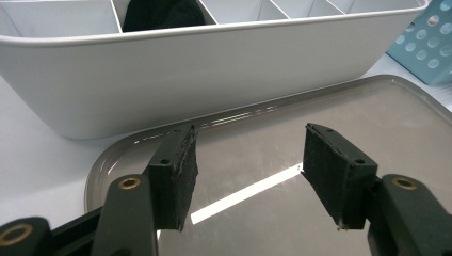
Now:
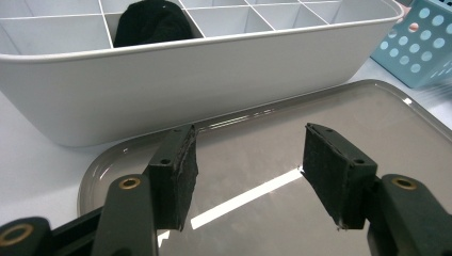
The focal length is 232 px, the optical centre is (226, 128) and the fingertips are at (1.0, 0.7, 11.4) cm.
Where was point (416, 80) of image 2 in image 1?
[433, 76]
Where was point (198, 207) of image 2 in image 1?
[200, 202]
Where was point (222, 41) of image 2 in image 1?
[233, 28]
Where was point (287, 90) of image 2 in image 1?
[296, 84]
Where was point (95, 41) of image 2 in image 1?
[102, 25]
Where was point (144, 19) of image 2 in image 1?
[155, 5]
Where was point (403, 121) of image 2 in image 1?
[418, 119]
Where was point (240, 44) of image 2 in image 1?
[251, 33]
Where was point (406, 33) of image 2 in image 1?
[425, 27]
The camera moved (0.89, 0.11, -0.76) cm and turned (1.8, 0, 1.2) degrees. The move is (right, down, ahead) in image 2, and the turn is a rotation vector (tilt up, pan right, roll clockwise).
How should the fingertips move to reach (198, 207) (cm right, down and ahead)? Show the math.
Match in image 1: (200, 202)
Lens distortion: small
Without the rotation = (200, 202) rotated by (-1.8, 0, -1.2) degrees = (201, 211)
Shift in y = 211 − 207 = 4 px, too small to triangulate
Depth by eye ≈ 14.4 cm
Right of the camera = (x − centre x) × depth ÷ focal length = (198 − 226) × 14.4 ÷ 232 = -1.7 cm
Down from the camera = (y − centre y) × depth ÷ focal length = (207 − 128) × 14.4 ÷ 232 = 4.9 cm
Offset = (right, down, depth) − fingertips = (-1.7, 4.9, 14.4) − (1.0, 0.7, 11.4) = (-2.7, 4.2, 3.0) cm
Between the fingers? no
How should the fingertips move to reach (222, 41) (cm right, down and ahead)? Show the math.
Match in image 1: (233, 28)
Lens distortion: small
Without the rotation = (233, 28) rotated by (-1.8, 0, -1.2) degrees = (231, 36)
Shift in x = 231 − 222 = 9 px, too small to triangulate
Depth by eye ≈ 12.8 cm
Right of the camera = (x − centre x) × depth ÷ focal length = (222 − 226) × 12.8 ÷ 232 = -0.2 cm
Down from the camera = (y − centre y) × depth ÷ focal length = (41 − 128) × 12.8 ÷ 232 = -4.8 cm
Offset = (right, down, depth) − fingertips = (-0.2, -4.8, 12.8) − (1.0, 0.7, 11.4) = (-1.2, -5.5, 1.4) cm
Between the fingers? no
